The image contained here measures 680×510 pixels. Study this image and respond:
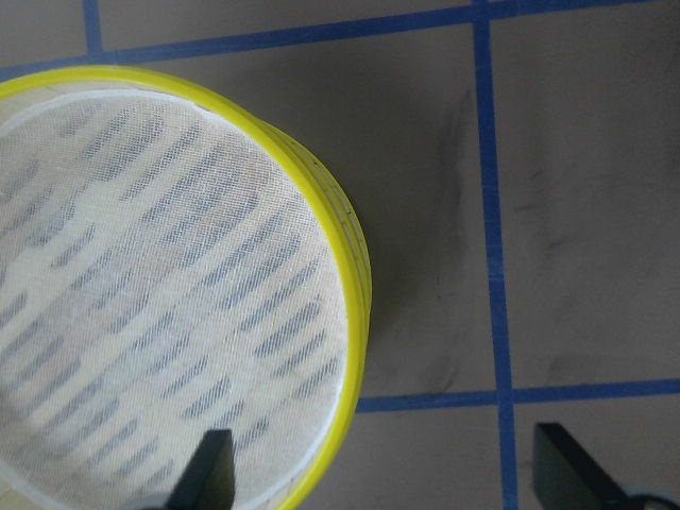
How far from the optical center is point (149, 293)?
0.784 ft

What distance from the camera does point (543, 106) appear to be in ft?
0.960

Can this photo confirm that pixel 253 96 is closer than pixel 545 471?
No

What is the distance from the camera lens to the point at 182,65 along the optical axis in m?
0.307

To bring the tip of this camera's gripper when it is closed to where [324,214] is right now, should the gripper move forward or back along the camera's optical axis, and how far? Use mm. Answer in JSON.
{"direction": "forward", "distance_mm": 31}

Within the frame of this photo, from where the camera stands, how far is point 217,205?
230mm

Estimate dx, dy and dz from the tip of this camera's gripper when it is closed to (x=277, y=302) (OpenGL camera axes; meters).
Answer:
(-0.043, 0.036, -0.073)

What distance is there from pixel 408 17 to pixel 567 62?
98 millimetres

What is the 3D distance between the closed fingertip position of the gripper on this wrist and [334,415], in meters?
0.041

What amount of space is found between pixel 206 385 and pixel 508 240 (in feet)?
0.635

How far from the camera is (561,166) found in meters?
0.296

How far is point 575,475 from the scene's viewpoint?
11.8cm

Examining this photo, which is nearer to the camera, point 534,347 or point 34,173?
point 34,173

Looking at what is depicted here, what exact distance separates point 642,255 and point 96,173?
0.308 metres

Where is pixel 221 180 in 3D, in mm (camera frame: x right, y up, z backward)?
(-58, 33, -227)

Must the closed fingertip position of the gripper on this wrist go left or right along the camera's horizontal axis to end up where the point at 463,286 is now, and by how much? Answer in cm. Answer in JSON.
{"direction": "right", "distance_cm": 6.3}

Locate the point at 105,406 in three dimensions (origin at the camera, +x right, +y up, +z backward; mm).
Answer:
(-121, -78, -246)

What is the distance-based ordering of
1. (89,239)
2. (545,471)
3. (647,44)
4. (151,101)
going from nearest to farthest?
(545,471), (151,101), (89,239), (647,44)

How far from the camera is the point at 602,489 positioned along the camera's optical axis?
0.361ft

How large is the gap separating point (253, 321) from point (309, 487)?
7.8cm

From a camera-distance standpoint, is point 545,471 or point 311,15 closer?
point 545,471

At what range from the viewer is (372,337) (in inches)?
12.51

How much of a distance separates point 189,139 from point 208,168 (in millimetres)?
15

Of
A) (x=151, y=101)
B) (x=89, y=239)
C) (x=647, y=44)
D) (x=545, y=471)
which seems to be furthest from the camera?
(x=647, y=44)

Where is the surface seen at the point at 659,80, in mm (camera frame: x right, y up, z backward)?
(183, 100, -285)

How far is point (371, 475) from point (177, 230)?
8.24 inches

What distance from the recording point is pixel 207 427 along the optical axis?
0.244m
